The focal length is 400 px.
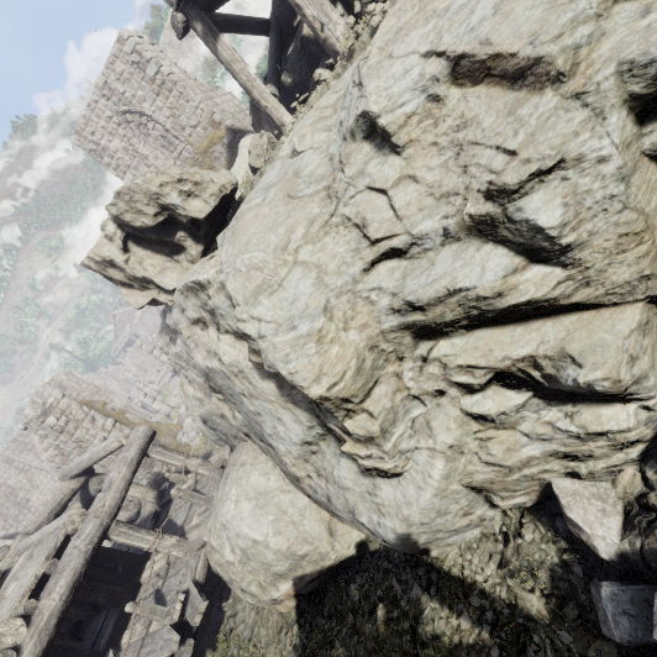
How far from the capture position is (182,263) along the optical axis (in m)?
8.30

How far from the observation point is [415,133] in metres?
4.54

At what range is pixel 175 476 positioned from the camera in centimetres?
1174

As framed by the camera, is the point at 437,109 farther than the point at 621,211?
Yes

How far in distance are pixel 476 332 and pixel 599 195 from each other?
1782 millimetres

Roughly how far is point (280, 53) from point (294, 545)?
1112cm

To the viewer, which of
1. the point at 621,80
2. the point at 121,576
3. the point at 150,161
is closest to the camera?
the point at 621,80

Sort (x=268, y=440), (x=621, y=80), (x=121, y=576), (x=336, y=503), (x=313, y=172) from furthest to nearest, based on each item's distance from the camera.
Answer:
(x=121, y=576)
(x=268, y=440)
(x=336, y=503)
(x=313, y=172)
(x=621, y=80)

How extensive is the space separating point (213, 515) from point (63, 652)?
4.04 m

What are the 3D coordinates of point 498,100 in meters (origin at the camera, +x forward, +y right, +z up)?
(3.91, 1.64, 2.19)

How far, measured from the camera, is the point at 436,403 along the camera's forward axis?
16.8 feet

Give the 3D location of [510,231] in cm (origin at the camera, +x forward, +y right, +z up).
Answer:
(398, 181, 96)

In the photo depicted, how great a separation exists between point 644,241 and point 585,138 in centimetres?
110

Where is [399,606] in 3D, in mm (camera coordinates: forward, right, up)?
(6223, 1141, -4490)

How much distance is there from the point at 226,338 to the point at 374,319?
3293 millimetres

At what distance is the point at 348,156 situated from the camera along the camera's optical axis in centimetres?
518

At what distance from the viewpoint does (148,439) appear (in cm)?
1083

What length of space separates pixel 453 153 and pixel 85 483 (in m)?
13.0

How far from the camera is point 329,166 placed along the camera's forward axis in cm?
549

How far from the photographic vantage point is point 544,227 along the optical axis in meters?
3.68

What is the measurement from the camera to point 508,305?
13.5ft

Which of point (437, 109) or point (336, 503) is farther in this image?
point (336, 503)

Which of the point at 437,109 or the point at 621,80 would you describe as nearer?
the point at 621,80
